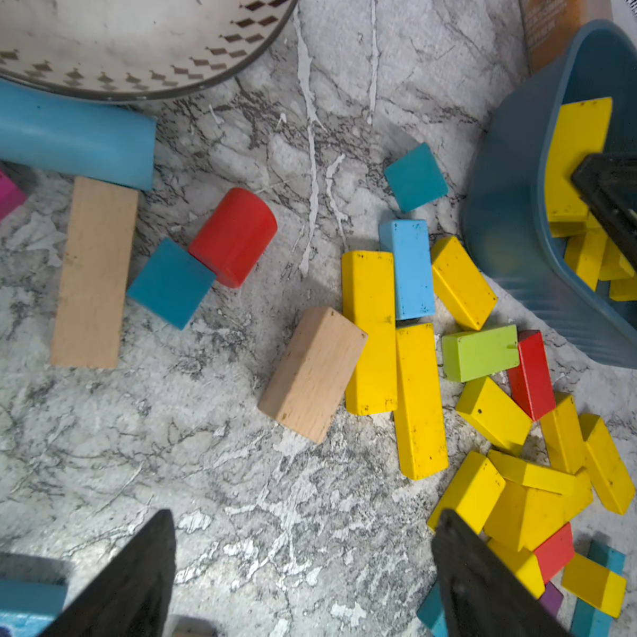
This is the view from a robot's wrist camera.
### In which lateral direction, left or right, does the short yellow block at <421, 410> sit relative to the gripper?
Right

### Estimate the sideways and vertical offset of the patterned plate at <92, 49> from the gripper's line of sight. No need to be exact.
Left 89 millimetres, up 118 millimetres

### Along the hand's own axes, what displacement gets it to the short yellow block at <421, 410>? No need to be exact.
Right 75 millimetres, down 56 millimetres, forward 112 millimetres

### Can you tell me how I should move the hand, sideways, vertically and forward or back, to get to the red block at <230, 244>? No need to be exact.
Left 31 millimetres, up 46 millimetres, forward 96 millimetres

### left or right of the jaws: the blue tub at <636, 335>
Right

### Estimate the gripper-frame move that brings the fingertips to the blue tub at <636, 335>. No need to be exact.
Right 218 millimetres, down 21 millimetres, forward 140 millimetres

